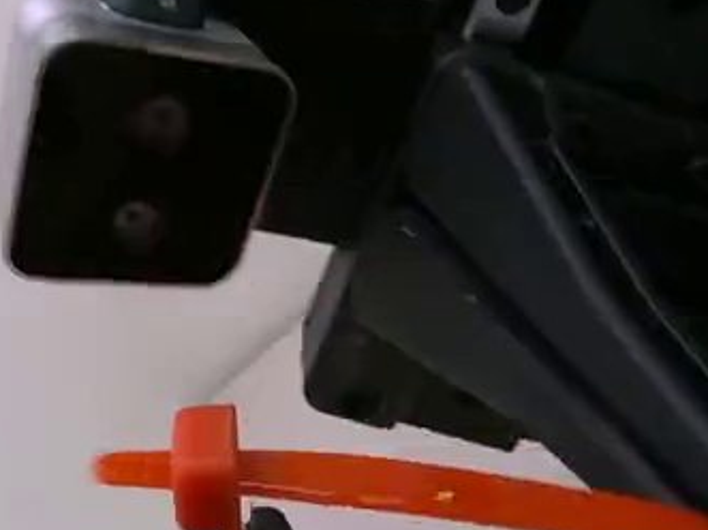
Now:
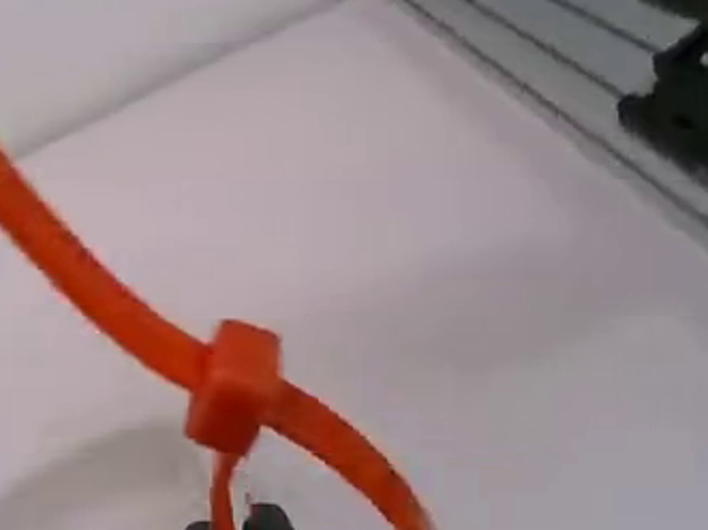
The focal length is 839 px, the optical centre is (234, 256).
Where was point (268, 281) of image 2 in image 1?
hidden
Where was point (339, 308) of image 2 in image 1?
out of view
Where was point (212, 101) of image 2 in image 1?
hidden
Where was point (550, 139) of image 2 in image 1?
out of view
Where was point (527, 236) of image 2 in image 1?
out of view
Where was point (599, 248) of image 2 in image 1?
out of view
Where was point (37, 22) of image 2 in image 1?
hidden
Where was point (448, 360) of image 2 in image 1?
out of view
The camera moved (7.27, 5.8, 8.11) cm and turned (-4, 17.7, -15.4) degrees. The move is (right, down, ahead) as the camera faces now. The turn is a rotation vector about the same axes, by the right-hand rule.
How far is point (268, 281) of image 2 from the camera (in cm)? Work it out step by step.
In image 1: hidden, so can't triangulate
Depth by eye ≈ 55.3 cm
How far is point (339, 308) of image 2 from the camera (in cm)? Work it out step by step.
In image 1: out of view, so can't triangulate
Depth by eye ≈ 50.3 cm
